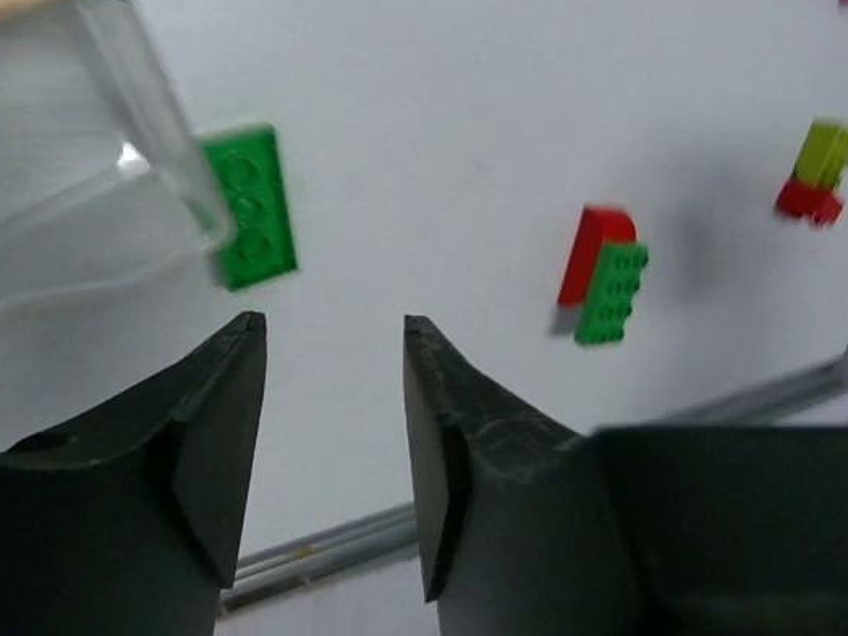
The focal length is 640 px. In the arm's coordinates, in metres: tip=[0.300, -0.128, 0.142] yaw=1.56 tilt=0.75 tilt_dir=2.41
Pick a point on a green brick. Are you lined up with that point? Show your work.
Green brick: at (243, 157)
Going straight down, the gripper lands at: (176, 207)
Offset right in the picture ≈ 0.028 m
Offset up in the picture ≈ 0.018 m
Picture right, in the arm's axes = (cos(yaw), sin(yaw)) = (cos(1.56), sin(1.56)) = (0.011, 1.000)
Picture up, in the arm's axes = (-sin(yaw), cos(yaw)) = (-1.000, 0.011)
Move = offset right × picture right + offset up × picture up = 0.028 × (0.011, 1.000) + 0.018 × (-1.000, 0.011) = (-0.018, 0.028) m
Goal = tip + move = (0.300, -0.128) + (-0.018, 0.028) = (0.282, -0.100) m
Distance to move = √((-0.018)² + 0.028²) = 0.033 m
Lined up (within 0.02 m)? 0.033 ≥ 0.02, so no
